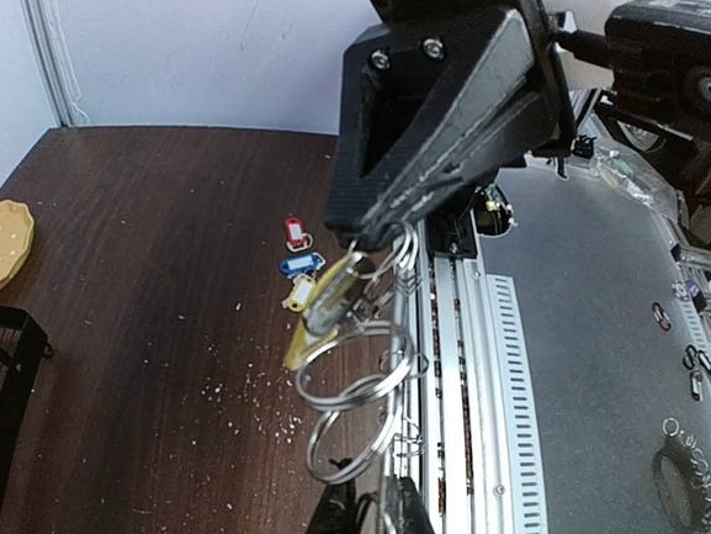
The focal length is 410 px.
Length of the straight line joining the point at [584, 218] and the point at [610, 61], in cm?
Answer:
63.4 centimetres.
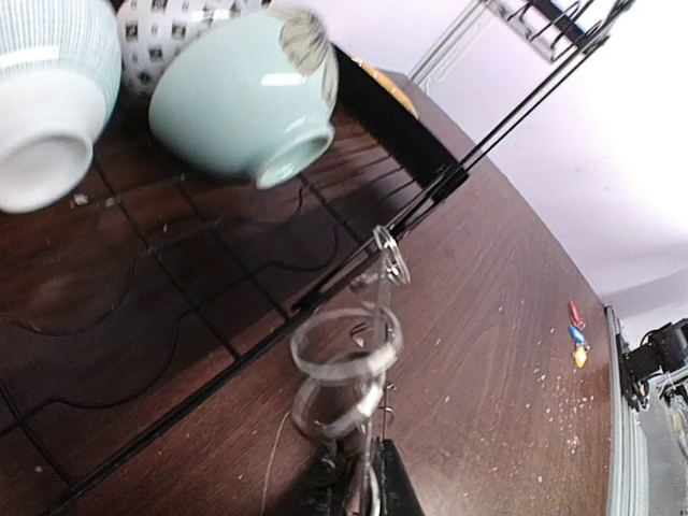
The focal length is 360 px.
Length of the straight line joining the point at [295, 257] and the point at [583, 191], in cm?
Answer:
72.6 centimetres.
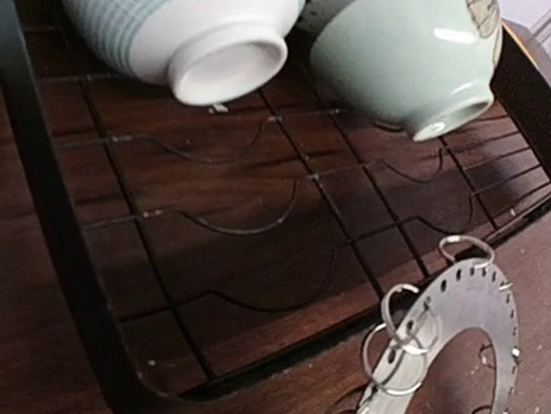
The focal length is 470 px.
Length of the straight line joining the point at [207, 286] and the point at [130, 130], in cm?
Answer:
8.1 centimetres.
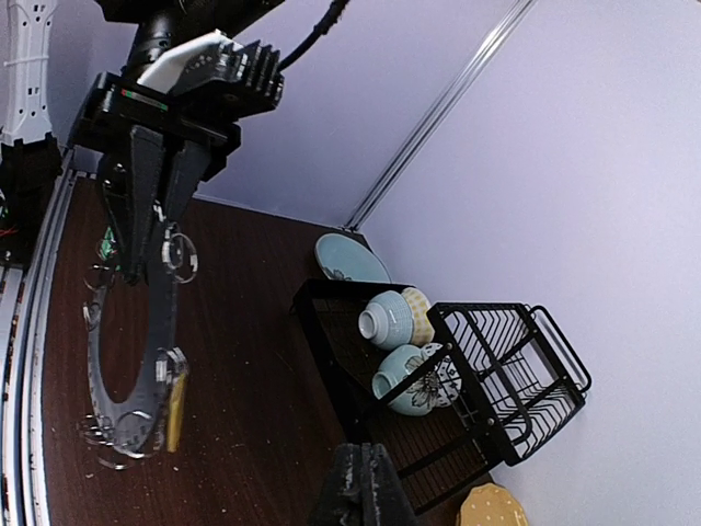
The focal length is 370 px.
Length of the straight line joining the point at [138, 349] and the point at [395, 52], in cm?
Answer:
71.5 centimetres.
